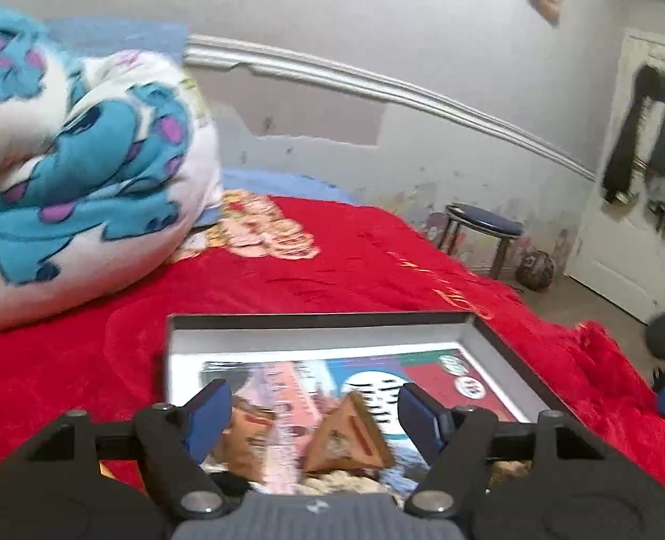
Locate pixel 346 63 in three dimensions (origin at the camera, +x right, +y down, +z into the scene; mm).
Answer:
(52, -698, 1210)

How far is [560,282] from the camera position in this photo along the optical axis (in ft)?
8.16

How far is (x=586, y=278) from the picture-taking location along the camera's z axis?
2.58 meters

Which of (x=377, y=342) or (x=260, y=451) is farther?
(x=377, y=342)

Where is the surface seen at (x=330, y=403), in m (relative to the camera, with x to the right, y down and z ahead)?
(-0.001, 0.106, 0.301)

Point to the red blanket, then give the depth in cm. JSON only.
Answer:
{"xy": [57, 379], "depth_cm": 24.9}

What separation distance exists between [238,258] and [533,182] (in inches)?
79.98

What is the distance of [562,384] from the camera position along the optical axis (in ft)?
1.24

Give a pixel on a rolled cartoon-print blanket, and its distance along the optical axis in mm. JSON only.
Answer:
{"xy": [57, 166], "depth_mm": 297}

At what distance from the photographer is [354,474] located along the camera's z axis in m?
0.23

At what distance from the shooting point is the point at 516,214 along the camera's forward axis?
204.6cm

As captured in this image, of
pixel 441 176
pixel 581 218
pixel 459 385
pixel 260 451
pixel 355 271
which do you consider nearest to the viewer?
pixel 260 451

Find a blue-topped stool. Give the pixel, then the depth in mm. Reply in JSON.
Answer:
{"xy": [483, 223], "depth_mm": 1294}

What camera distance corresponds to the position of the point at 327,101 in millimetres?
1239

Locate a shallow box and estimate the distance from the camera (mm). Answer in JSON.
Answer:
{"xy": [323, 329], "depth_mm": 361}

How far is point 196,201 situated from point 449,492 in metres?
0.42

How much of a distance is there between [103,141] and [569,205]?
109.34 inches

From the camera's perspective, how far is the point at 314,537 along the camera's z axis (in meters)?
0.05

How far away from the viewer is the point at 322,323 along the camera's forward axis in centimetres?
36.0

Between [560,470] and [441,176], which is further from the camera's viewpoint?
[441,176]

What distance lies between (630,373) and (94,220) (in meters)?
0.62
